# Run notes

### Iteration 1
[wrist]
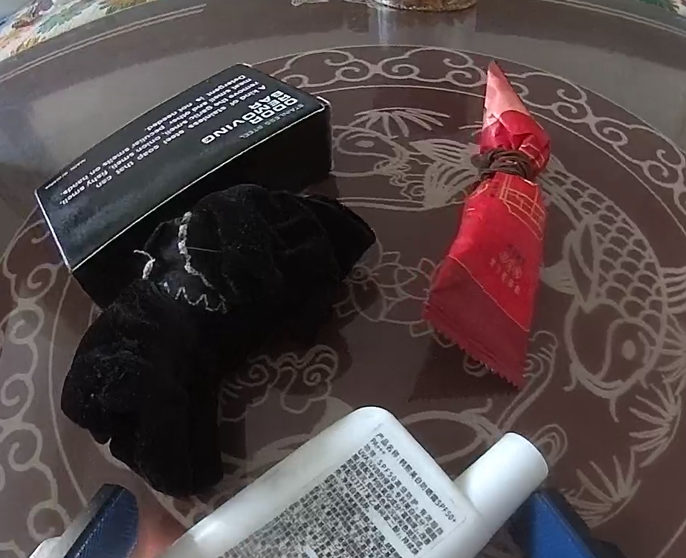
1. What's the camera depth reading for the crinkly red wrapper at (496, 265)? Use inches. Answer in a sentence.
From where the picture was taken, the crinkly red wrapper at (496, 265) is about 4.7 inches away.
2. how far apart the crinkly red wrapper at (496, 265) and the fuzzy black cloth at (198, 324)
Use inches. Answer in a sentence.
The segment joining the crinkly red wrapper at (496, 265) and the fuzzy black cloth at (198, 324) has a length of 3.1 inches.
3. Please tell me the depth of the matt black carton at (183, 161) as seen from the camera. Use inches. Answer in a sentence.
The matt black carton at (183, 161) sits 5.5 inches from the camera.

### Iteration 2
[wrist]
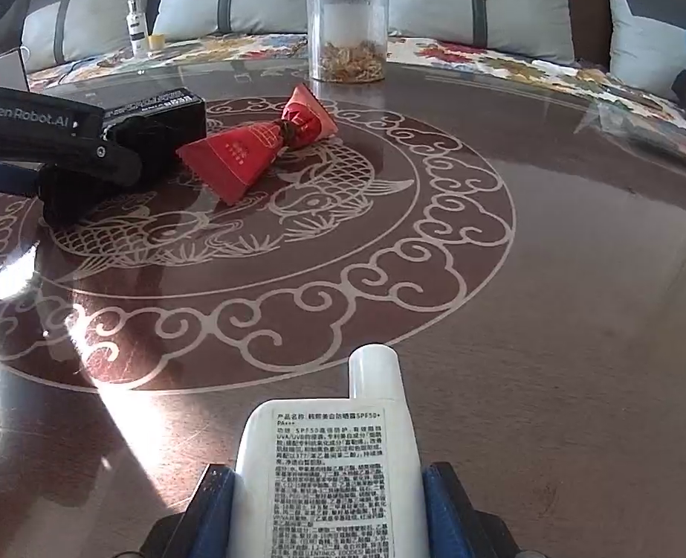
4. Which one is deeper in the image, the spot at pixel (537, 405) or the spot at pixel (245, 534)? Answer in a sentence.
Out of the spot at pixel (245, 534) and the spot at pixel (537, 405), the one further from the camera is the spot at pixel (537, 405).
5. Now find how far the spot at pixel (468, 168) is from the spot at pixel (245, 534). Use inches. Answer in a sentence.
The spot at pixel (245, 534) and the spot at pixel (468, 168) are 10.1 inches apart.
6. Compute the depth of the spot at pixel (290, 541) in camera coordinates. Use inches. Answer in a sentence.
Seen from the camera, the spot at pixel (290, 541) lies at a depth of 3.6 inches.

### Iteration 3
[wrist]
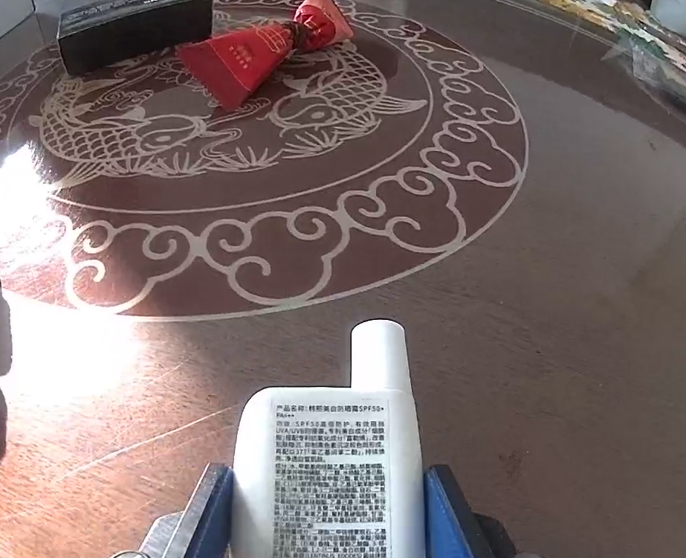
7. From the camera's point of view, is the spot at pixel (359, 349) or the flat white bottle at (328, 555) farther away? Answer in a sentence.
Given the flat white bottle at (328, 555) and the spot at pixel (359, 349), the farther one from the lens is the spot at pixel (359, 349).
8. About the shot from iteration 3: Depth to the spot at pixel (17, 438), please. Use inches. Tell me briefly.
The spot at pixel (17, 438) sits 4.6 inches from the camera.

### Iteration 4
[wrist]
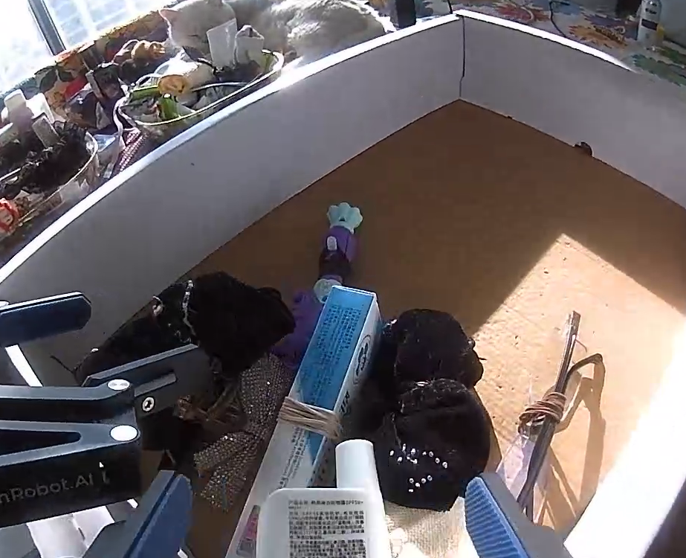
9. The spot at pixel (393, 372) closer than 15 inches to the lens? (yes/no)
Yes.
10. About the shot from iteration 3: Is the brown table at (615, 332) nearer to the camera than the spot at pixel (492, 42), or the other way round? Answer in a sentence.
Looking at the spot at pixel (492, 42) and the brown table at (615, 332), the camera sits closer to the brown table at (615, 332).

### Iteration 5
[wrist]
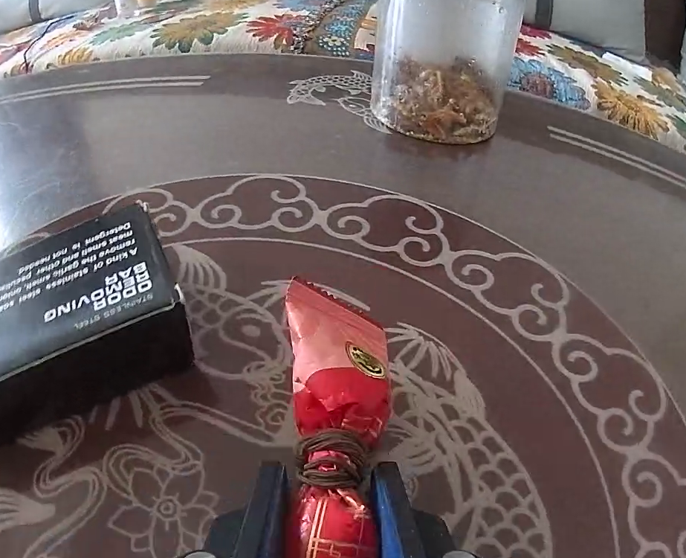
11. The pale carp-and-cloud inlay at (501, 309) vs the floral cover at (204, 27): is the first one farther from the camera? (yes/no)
No.
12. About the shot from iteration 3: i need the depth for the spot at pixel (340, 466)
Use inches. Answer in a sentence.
The estimated depth of the spot at pixel (340, 466) from the camera is 4.0 inches.
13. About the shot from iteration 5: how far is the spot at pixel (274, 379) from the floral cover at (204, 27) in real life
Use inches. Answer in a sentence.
The direct distance between the floral cover at (204, 27) and the spot at pixel (274, 379) works out to 28.6 inches.
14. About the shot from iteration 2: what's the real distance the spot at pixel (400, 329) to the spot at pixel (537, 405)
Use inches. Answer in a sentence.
The direct distance between the spot at pixel (400, 329) and the spot at pixel (537, 405) works out to 2.3 inches.
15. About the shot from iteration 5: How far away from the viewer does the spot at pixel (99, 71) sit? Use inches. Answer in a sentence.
The z-distance from the camera to the spot at pixel (99, 71) is 14.3 inches.
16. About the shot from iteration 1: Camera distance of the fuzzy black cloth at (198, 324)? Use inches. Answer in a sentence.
The camera sees the fuzzy black cloth at (198, 324) at a depth of 4.3 inches.
